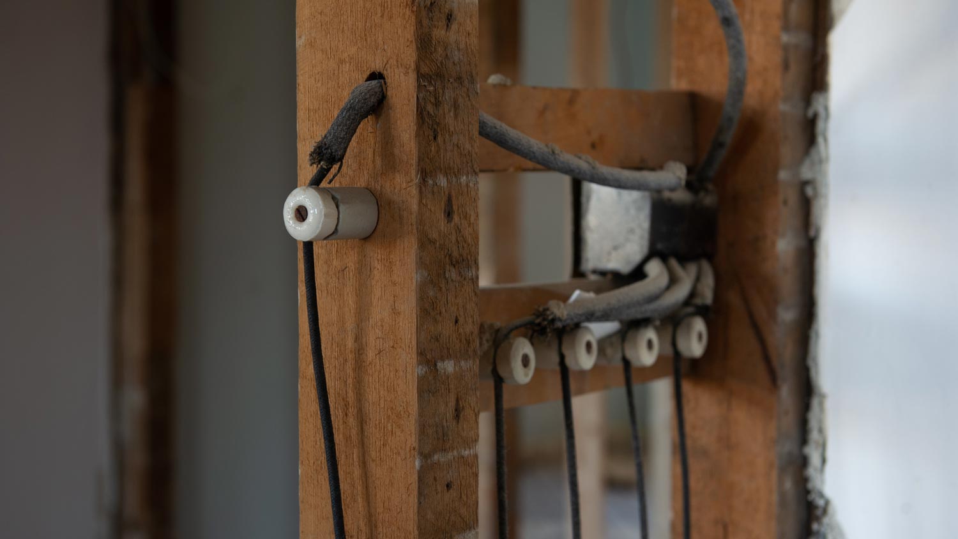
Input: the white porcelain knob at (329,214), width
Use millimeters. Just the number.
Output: 32
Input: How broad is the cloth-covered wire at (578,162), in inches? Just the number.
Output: 0.6
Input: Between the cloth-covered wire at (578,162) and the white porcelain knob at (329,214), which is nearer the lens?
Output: white porcelain knob
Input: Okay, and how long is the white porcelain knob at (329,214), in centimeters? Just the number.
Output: 6.0
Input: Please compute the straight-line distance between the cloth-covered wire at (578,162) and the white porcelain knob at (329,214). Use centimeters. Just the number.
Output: 21.9
